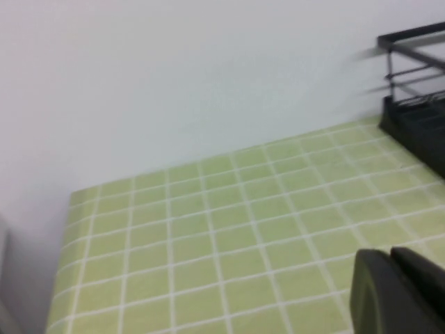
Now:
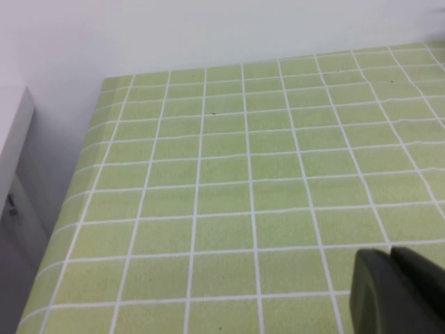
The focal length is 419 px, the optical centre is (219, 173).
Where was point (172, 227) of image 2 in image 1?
out of view
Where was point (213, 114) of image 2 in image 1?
[178, 216]
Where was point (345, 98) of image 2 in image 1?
[295, 185]
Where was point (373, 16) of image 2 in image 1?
[307, 106]
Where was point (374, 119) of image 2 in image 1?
[323, 203]
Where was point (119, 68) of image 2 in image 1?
[85, 182]
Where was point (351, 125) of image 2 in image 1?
[306, 211]
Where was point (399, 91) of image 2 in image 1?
[341, 172]
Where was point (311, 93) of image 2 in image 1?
[264, 183]
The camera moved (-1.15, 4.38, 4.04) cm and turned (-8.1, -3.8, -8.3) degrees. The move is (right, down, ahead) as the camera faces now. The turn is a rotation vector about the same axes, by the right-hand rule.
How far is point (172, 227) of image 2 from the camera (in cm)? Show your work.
In image 1: out of view, so can't triangulate
Depth by eye ~ 35.6 cm
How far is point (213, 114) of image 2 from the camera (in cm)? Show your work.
In image 1: (178, 216)
Lens distortion: small
With the camera's turn undone = (178, 216) rotated by (8.1, 3.8, 8.3) degrees = (205, 152)
Shift in y = 152 - 114 = 38 px
Pixels from centre = 152 - 173 = -21 px
Depth = (focal length * move down - pixels from centre * move ahead) / shift = (419 * 4.38 - (-21) * 4.04) / 38 = (1835.22 - (-84.84)) / 38 = 1920.06 / 38 = 50.5 cm
